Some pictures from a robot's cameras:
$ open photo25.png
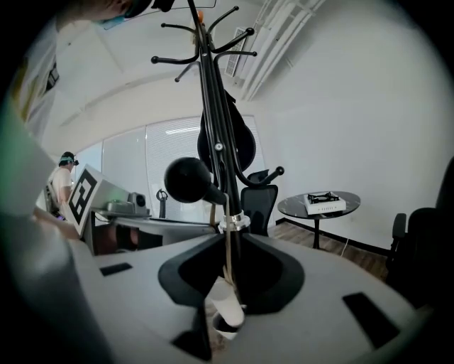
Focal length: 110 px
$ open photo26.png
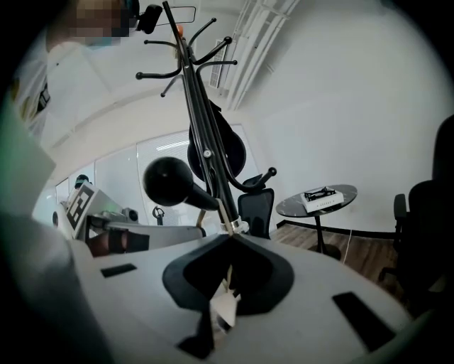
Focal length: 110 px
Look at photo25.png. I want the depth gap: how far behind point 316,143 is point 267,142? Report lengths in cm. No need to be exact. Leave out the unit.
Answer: 90
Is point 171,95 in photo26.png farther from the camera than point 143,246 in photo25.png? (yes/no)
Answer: yes
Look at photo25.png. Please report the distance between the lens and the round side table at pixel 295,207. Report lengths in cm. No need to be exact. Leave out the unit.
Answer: 87
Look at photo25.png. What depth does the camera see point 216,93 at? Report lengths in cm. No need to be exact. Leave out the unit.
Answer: 17
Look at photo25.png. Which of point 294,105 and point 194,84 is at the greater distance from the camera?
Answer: point 194,84
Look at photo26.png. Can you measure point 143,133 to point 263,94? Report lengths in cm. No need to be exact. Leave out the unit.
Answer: 242
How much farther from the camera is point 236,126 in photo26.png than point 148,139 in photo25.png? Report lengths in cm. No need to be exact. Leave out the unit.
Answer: 58
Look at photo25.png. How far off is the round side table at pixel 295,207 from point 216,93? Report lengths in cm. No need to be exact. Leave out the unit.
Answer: 102
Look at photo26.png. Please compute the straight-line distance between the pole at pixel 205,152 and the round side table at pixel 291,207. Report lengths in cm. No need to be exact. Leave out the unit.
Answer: 101
